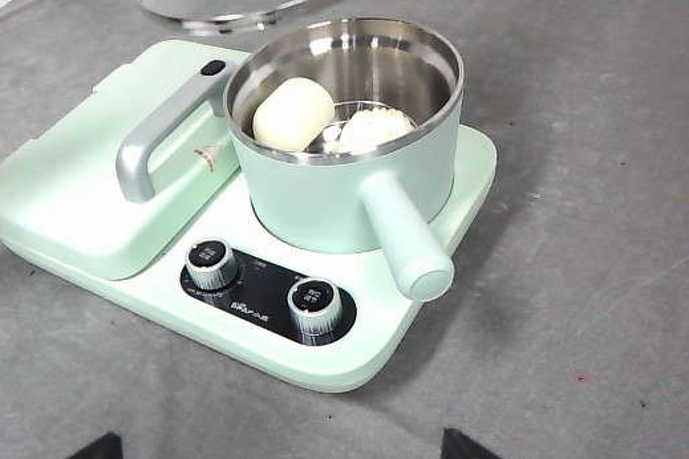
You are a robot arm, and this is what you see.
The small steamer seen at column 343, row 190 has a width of 144 mm.
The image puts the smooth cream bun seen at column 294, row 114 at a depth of 418 mm.
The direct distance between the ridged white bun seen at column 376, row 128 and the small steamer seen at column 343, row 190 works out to 59 mm.
